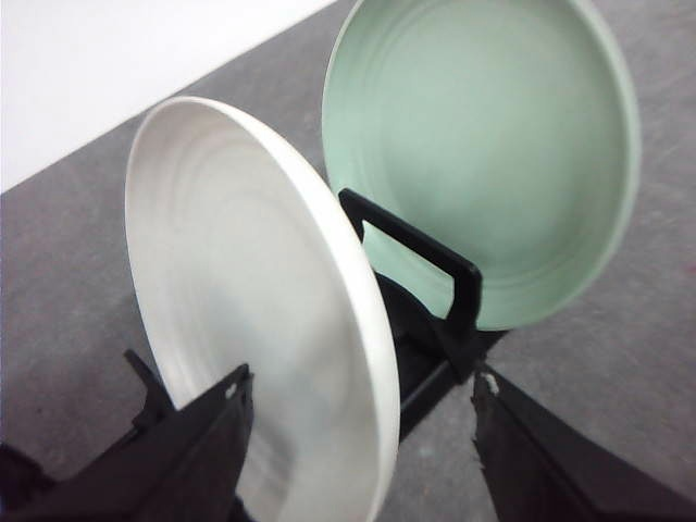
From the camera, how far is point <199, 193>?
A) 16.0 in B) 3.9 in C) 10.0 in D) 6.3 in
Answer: C
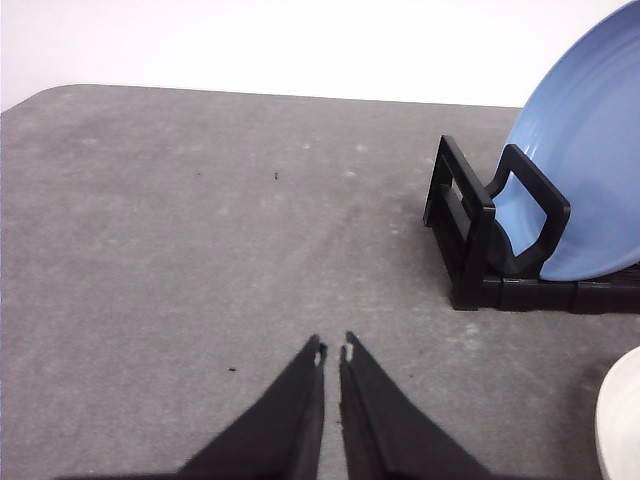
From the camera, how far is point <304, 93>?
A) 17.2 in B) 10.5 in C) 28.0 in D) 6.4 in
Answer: C
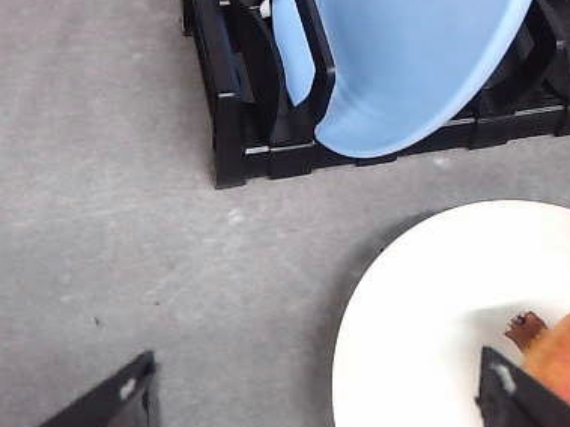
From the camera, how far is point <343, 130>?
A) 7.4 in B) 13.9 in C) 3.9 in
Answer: B
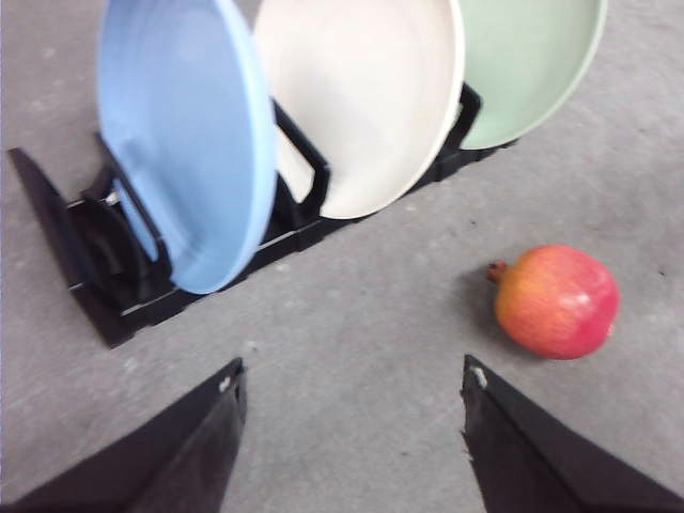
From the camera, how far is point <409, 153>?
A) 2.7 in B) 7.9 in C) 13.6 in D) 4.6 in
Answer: C
